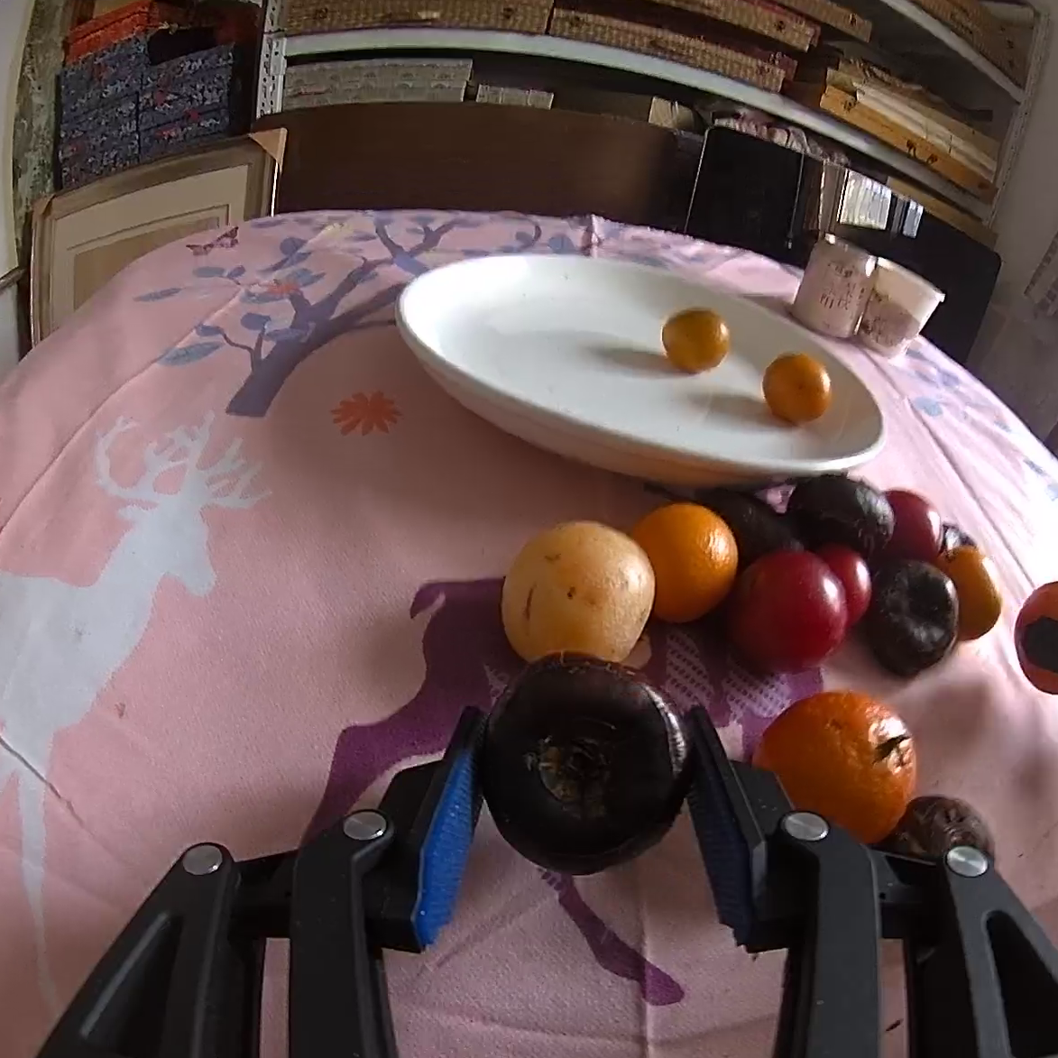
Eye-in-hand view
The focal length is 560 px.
1. Which side edge of the image, right or left, would the orange located at (838, 768) reach first if pushed sideways along the shortest route out?
right
2. Using pixel coordinates with the origin at the top-left corner, does the yellow fruit located at (576, 603) have a larger x value than the orange located at (838, 768)?
no
